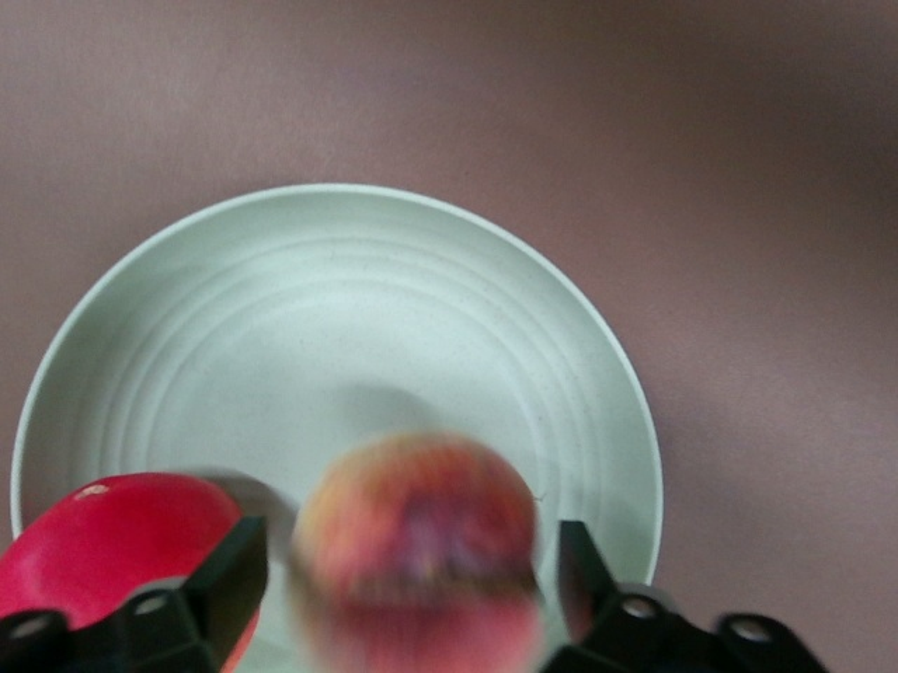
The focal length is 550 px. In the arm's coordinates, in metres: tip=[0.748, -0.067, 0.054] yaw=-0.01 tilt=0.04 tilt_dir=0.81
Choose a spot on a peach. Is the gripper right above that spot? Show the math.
Peach: at (416, 555)
Going straight down, the gripper lands at: (416, 536)
Gap right in the image ≈ 0.001 m
Gap up in the image ≈ 0.010 m (measured parallel to the ground, though from here the point appears below the landing spot)
Image right, in the arm's axes = (cos(yaw), sin(yaw)) = (cos(-0.01), sin(-0.01)) = (1.000, -0.010)
Image up, in the arm's axes = (-sin(yaw), cos(yaw)) = (0.010, 1.000)
Move = gap right * image right + gap up * image up = 0.001 * (1.000, -0.010) + 0.010 * (0.010, 1.000) = (0.001, 0.010) m
New position = tip + move = (0.748, -0.067) + (0.001, 0.010) = (0.749, -0.057) m
Length of the move = sqrt(0.001^2 + 0.010^2) = 0.010 m
Lined up (within 0.02 m)? 0.010 < 0.02, so yes
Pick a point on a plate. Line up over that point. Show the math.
Plate: at (350, 323)
Going straight down, the gripper lands at: (416, 536)
Gap right in the image ≈ -0.026 m
Gap up in the image ≈ 0.062 m
Image right, in the arm's axes = (cos(yaw), sin(yaw)) = (cos(-0.01), sin(-0.01)) = (1.000, -0.010)
Image up, in the arm's axes = (-sin(yaw), cos(yaw)) = (0.010, 1.000)
Move = gap right * image right + gap up * image up = -0.026 * (1.000, -0.010) + 0.062 * (0.010, 1.000) = (-0.025, 0.062) m
New position = tip + move = (0.748, -0.067) + (-0.025, 0.062) = (0.723, -0.005) m
Length of the move = sqrt((-0.025)^2 + 0.062^2) = 0.067 m
Lined up before moving (within 0.02 m)? 0.067 >= 0.02, so no
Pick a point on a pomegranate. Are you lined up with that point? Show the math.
Pomegranate: at (111, 546)
Going straight down, the gripper lands at: (416, 536)
Gap right in the image ≈ -0.083 m
Gap up in the image ≈ 0.005 m
Image right, in the arm's axes = (cos(yaw), sin(yaw)) = (cos(-0.01), sin(-0.01)) = (1.000, -0.010)
Image up, in the arm's axes = (-sin(yaw), cos(yaw)) = (0.010, 1.000)
Move = gap right * image right + gap up * image up = -0.083 * (1.000, -0.010) + 0.005 * (0.010, 1.000) = (-0.083, 0.006) m
New position = tip + move = (0.748, -0.067) + (-0.083, 0.006) = (0.665, -0.061) m
Length of the move = sqrt((-0.083)^2 + 0.006^2) = 0.083 m
Lined up (within 0.02 m)? 0.083 >= 0.02, so no
